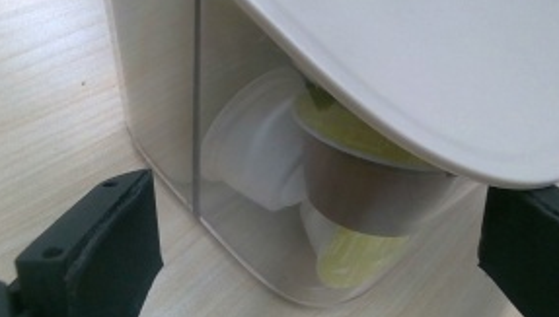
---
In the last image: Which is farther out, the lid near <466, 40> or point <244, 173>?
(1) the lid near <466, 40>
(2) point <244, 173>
(2)
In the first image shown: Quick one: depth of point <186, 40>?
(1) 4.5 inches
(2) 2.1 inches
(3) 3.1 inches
(1)
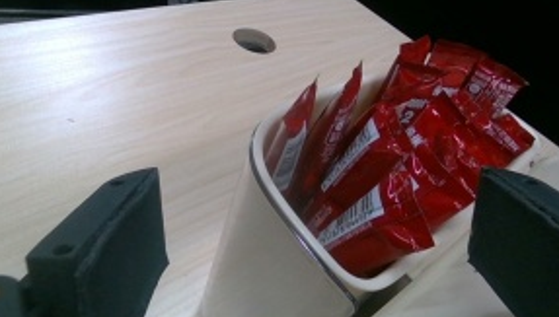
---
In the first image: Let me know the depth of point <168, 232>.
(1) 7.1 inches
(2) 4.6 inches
(1)
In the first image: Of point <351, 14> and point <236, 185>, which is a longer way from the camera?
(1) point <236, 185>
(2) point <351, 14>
(1)
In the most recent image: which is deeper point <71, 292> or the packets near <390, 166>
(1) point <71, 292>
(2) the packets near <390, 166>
(2)
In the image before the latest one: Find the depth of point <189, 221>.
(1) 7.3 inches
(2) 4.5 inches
(1)
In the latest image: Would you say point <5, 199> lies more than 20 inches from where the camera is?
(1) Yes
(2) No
(2)
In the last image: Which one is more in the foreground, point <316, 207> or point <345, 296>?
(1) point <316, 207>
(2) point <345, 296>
(2)
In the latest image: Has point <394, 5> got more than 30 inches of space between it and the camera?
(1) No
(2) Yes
(2)
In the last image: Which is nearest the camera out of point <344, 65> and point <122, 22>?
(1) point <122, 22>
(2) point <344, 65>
(1)
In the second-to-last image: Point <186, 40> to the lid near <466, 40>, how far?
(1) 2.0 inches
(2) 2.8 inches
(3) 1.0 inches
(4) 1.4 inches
(2)
